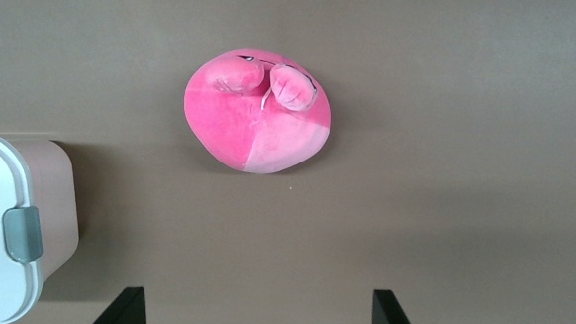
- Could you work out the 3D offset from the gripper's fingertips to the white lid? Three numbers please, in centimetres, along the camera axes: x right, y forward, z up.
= -31.6, 27.3, -1.3
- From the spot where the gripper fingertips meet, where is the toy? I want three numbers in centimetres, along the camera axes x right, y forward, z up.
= -2.4, 26.2, 11.6
